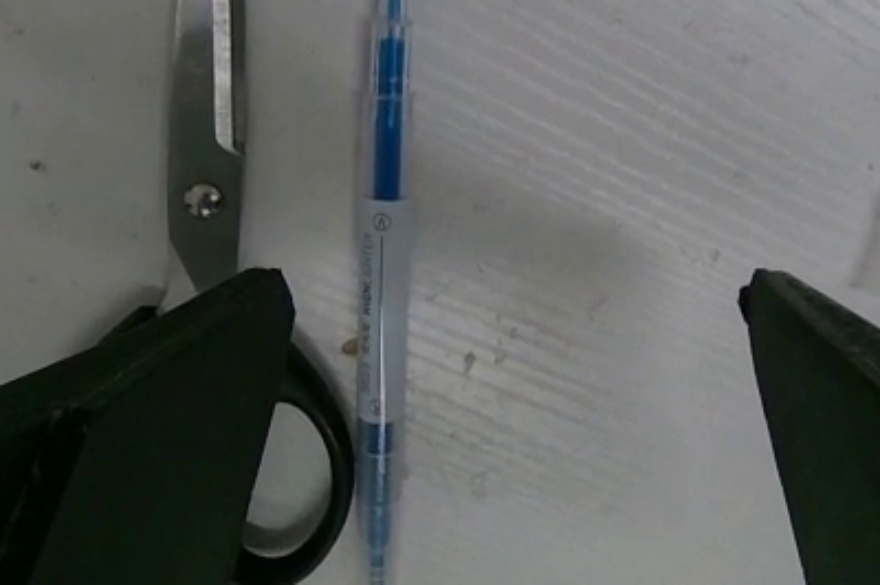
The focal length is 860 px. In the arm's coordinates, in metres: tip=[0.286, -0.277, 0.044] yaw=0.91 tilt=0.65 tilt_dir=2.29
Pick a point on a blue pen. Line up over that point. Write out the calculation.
Blue pen: pixel (383, 223)
Going straight down, the gripper lands at: (500, 232)
Offset right in the picture ≈ -0.023 m
Offset up in the picture ≈ 0.004 m
Picture right, in the arm's axes = (cos(yaw), sin(yaw)) = (cos(0.91), sin(0.91)) = (0.614, 0.790)
Picture up, in the arm's axes = (-sin(yaw), cos(yaw)) = (-0.790, 0.614)
Move = offset right × picture right + offset up × picture up = -0.023 × (0.614, 0.790) + 0.004 × (-0.790, 0.614) = (-0.017, -0.016) m
New position = tip + move = (0.286, -0.277) + (-0.017, -0.016) = (0.269, -0.293) m
Length of the move = √((-0.017)² + (-0.016)²) = 0.023 m
Lined up before moving (within 0.02 m)? 0.023 ≥ 0.02, so no
